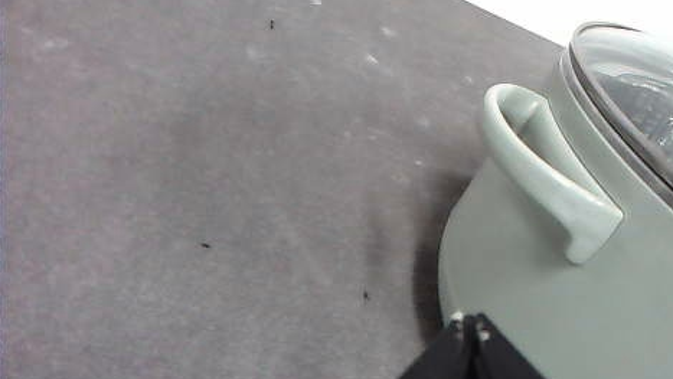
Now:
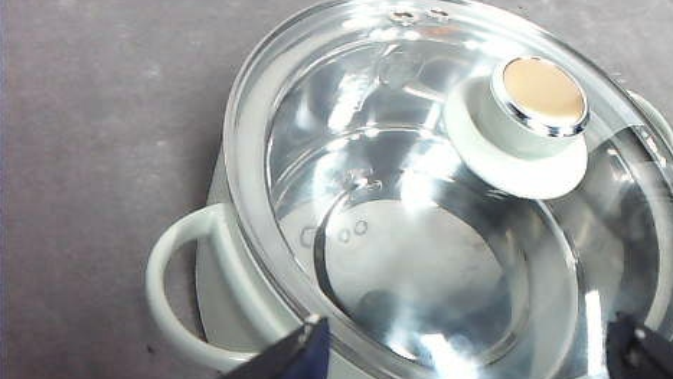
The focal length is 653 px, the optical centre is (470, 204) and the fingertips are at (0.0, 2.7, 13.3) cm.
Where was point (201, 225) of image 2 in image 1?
[522, 105]
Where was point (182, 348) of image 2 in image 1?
[529, 178]
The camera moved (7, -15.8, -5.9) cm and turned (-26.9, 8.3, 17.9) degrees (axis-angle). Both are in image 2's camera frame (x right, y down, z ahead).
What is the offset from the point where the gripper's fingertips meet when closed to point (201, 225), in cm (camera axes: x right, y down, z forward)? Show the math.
Match in image 1: (522, 105)
Lens distortion: small
With the camera's turn undone = (522, 105) rotated by (26.9, -8.3, -17.9) degrees = (332, -256)
Shift in y = -256 − 225 = -481 px
Pixels from centre = -256 − 204 = -460 px
Depth = (focal length × move down − pixels from centre × move ahead) ÷ shift = (653 × (-15.8) − (-460) × (-5.9)) ÷ (-481) = (-10317.4 − 2714) ÷ (-481) = -13031.4 ÷ (-481) = 27.1 cm
Right of the camera = (x − centre x) × depth ÷ focal length = (201 − 470) × 27.1 ÷ 653 = -11.2 cm
Down from the camera = (y − centre y) × depth ÷ focal length = (225 − 204) × 27.1 ÷ 653 = 0.9 cm
From the fingertips = (right, down, depth) − fingertips = (-11.2, 0.9, 27.1) − (0.0, 2.7, 13.3) = (-11.2, -1.8, 13.8) cm
Between the fingers? no
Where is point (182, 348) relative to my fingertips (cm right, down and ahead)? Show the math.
Match in image 1: (529, 178)
Lens distortion: small
With the camera's turn undone = (529, 178) rotated by (26.9, -8.3, -17.9) degrees = (370, -160)
Shift in y = -160 − 348 = -508 px
Pixels from centre = -160 − 204 = -364 px
Depth = (focal length × move down − pixels from centre × move ahead) ÷ shift = (653 × (-15.8) − (-364) × (-5.9)) ÷ (-508) = (-10317.4 − 2147.6) ÷ (-508) = -12465 ÷ (-508) = 24.5 cm
Right of the camera = (x − centre x) × depth ÷ focal length = (182 − 470) × 24.5 ÷ 653 = -10.8 cm
Down from the camera = (y − centre y) × depth ÷ focal length = (348 − 204) × 24.5 ÷ 653 = 5.4 cm
From the fingertips = (right, down, depth) − fingertips = (-10.8, 5.4, 24.5) − (0.0, 2.7, 13.3) = (-10.8, 2.7, 11.2) cm
Between the fingers? no
